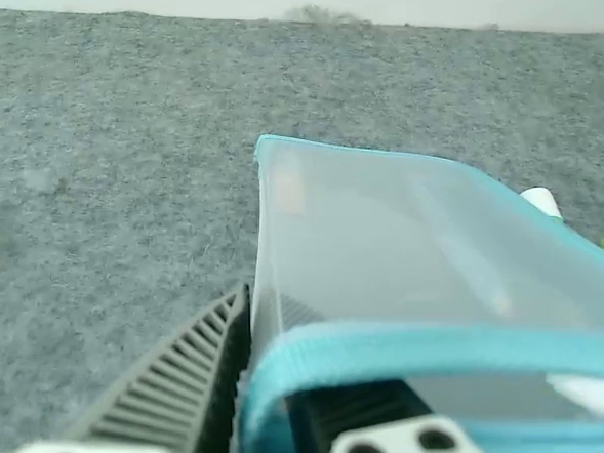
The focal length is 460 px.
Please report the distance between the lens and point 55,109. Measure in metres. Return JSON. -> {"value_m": 0.315}
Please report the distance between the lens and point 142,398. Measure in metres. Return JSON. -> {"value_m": 0.087}
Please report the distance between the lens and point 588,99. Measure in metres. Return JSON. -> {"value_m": 0.351}
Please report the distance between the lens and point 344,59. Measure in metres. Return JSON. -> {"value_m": 0.366}
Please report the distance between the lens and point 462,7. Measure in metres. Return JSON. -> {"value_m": 0.397}
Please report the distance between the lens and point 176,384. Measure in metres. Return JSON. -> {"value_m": 0.090}
